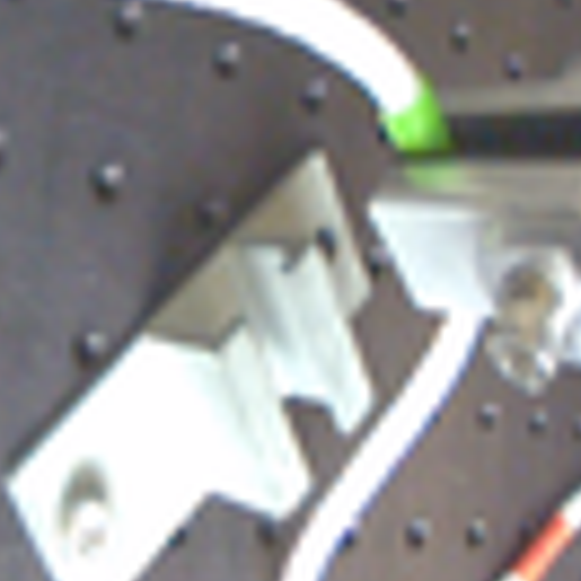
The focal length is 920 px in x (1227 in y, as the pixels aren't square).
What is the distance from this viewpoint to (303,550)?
0.20m

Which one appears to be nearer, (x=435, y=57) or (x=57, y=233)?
(x=57, y=233)

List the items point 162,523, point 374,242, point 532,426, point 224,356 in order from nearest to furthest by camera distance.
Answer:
point 224,356, point 162,523, point 374,242, point 532,426

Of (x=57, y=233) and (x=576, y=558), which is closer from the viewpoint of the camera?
(x=57, y=233)

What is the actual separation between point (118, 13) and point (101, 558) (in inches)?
3.19

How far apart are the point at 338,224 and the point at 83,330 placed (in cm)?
6.6

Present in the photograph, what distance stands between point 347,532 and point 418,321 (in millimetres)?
44

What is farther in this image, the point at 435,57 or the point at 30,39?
the point at 435,57

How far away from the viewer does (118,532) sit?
0.18 metres

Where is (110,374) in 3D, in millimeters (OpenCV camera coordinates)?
(-34, 12, 174)

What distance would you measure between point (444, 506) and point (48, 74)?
0.449ft

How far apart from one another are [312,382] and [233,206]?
0.111ft

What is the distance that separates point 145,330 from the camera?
0.18 meters

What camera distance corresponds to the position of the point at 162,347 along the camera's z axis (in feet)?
0.57

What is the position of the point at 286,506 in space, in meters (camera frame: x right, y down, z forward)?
(-0.001, 0.030, 0.172)

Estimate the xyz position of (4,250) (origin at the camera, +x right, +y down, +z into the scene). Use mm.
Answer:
(-52, -5, 163)

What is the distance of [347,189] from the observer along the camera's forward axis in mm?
217

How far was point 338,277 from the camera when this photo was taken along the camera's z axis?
0.691 ft

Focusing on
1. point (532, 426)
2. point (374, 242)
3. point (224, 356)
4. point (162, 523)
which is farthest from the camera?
point (532, 426)

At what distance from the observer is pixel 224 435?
172 mm

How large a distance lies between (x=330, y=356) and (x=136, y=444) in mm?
40

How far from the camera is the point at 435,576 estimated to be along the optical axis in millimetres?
242

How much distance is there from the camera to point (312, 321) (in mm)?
176
